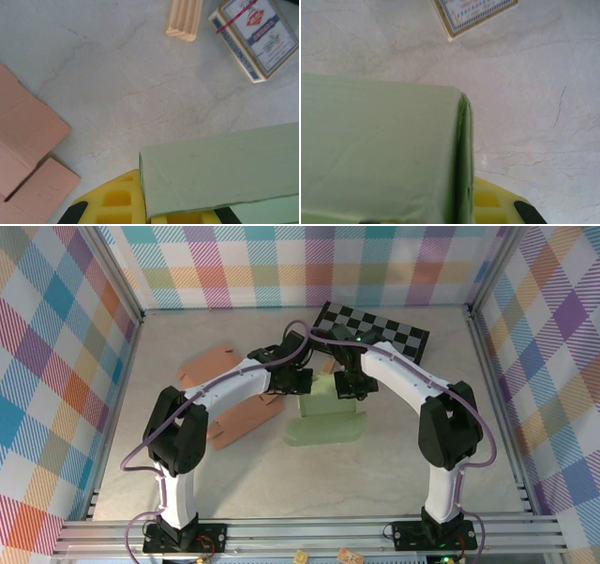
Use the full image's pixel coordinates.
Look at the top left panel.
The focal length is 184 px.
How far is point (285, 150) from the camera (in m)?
0.071
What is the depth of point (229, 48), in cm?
19.5
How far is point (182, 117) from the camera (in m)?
0.187
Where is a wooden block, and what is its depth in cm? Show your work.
Position in the image: (184, 19)
Edges: (168, 15), (199, 21)
Size in the image = √((199 - 168)² + (21 - 15)²) = 32 px
Physical size ≈ 3.0 cm
Depth = focal length × physical size / size in the image = 184 × 3.0 / 32 = 17.2 cm
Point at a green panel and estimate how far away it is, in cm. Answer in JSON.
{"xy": [224, 168], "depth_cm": 6.7}
